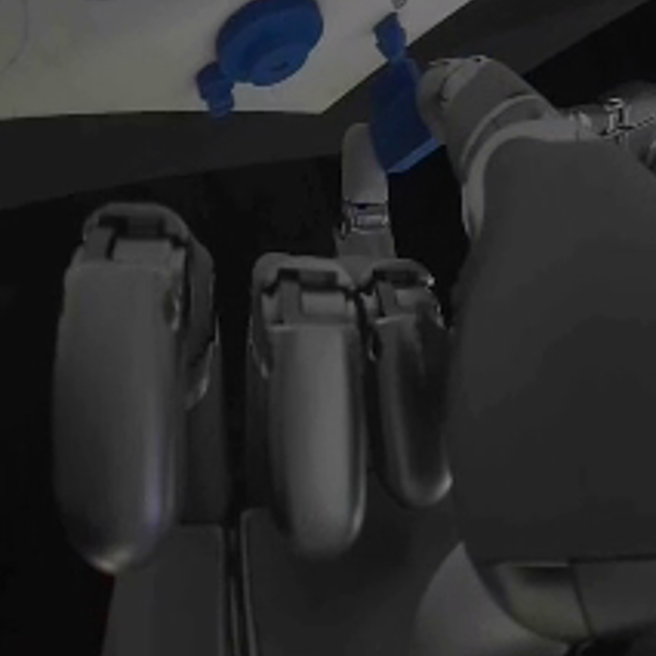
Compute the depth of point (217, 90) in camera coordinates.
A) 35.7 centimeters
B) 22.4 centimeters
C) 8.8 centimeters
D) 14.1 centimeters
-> B) 22.4 centimeters
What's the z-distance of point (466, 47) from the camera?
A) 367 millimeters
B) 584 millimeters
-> A) 367 millimeters
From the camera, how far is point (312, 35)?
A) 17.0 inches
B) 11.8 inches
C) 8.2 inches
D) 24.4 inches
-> C) 8.2 inches
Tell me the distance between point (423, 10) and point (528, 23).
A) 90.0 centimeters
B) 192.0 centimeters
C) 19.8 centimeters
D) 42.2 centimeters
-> C) 19.8 centimeters
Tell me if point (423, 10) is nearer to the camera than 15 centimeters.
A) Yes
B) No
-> B) No
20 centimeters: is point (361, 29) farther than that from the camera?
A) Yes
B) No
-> A) Yes
